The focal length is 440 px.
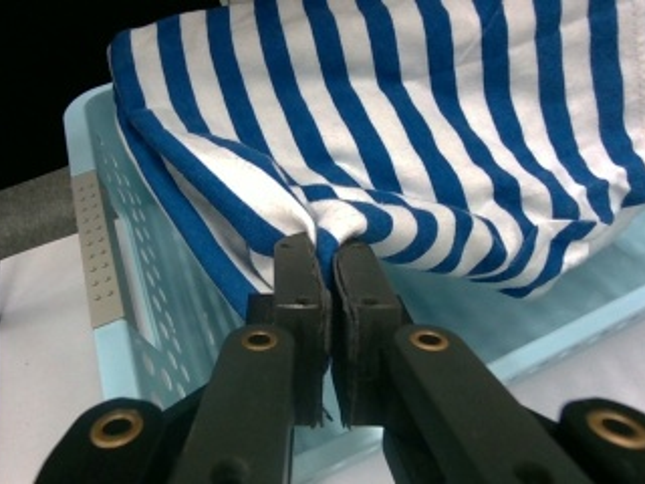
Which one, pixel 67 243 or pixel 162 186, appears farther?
pixel 67 243

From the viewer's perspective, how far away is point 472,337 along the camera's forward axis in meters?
0.21

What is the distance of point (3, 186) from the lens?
1.10m

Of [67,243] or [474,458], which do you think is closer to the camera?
[474,458]

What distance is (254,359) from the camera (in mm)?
64

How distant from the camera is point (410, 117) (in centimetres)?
15.9

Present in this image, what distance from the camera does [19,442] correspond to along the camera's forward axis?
0.20 metres

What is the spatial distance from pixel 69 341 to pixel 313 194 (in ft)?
0.58

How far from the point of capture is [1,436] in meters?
0.20

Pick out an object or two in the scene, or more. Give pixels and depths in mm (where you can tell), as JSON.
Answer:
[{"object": "basket", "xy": [148, 283]}, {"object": "cloth", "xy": [462, 132], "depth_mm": 164}]

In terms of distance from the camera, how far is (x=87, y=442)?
0.164ft

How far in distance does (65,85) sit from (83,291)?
3.006 ft

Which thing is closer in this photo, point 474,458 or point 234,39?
point 474,458

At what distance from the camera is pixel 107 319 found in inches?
5.42

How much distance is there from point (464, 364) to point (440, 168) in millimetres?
104

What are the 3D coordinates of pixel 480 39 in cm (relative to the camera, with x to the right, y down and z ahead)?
(5.4, -7.0, 15.5)

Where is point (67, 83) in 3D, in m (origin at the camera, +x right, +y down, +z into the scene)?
(-0.581, -0.362, 0.943)

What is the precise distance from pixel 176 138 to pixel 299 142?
4.3 cm
